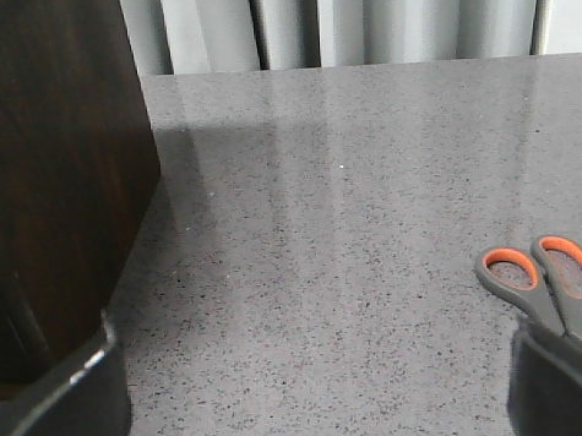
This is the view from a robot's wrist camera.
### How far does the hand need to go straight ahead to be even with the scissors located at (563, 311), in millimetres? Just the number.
217

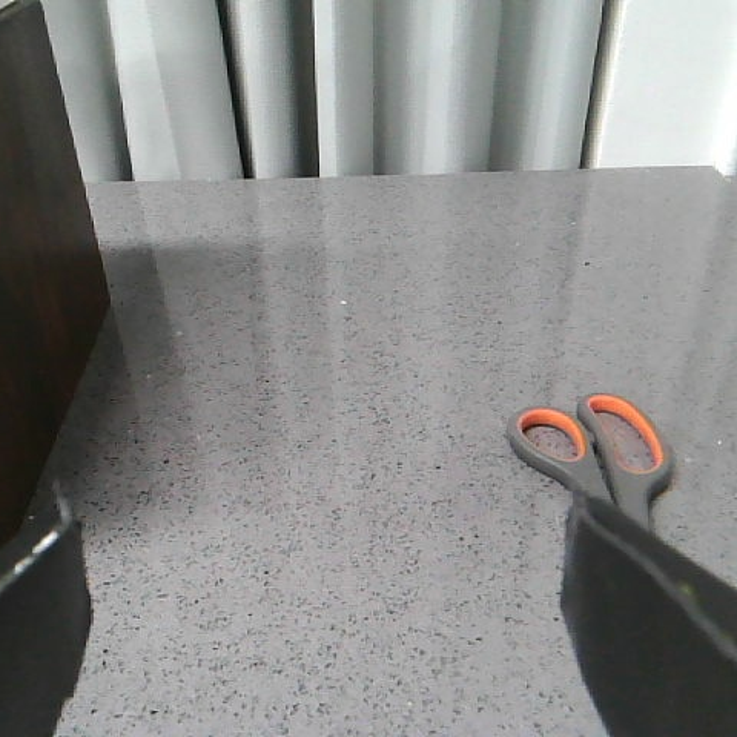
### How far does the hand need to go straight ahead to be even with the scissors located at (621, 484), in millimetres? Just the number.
221

